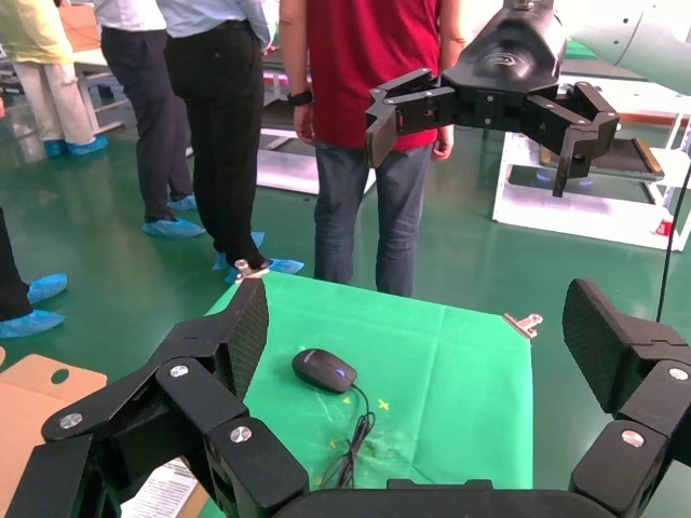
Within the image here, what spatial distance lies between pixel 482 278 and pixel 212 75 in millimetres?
1461

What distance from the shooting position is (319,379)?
0.711 m

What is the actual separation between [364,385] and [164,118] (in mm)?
1920

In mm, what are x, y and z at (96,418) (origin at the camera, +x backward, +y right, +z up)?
(-98, -49, -32)

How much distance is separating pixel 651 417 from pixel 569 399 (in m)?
1.759

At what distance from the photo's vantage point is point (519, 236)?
254.1 cm

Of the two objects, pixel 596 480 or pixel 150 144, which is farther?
pixel 150 144

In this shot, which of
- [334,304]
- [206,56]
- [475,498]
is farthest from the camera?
[206,56]

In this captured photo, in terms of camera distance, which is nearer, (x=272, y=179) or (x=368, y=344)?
(x=368, y=344)

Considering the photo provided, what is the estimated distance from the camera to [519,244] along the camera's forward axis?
248.5cm

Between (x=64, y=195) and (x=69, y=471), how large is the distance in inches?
130.71

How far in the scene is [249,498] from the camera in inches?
3.00

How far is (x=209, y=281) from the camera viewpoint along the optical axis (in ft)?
7.428

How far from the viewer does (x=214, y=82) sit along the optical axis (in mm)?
1488

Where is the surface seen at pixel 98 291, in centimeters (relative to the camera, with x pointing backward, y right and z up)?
(-219.6, -109.3, -14.8)

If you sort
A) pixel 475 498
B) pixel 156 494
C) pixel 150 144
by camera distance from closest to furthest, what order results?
pixel 475 498
pixel 156 494
pixel 150 144

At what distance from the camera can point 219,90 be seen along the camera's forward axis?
4.940 feet

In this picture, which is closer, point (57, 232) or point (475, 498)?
point (475, 498)

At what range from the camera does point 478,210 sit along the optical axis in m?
2.791

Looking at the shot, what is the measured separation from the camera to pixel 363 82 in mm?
1213

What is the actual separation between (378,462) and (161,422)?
567 mm

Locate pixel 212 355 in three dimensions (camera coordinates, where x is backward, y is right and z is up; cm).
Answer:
(-11.6, -3.2, -2.3)
